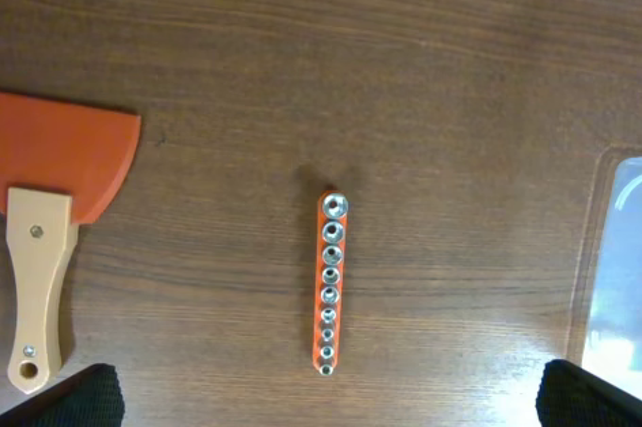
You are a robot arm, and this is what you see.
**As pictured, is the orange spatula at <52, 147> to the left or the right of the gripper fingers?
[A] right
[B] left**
B

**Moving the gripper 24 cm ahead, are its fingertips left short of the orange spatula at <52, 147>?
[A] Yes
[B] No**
B

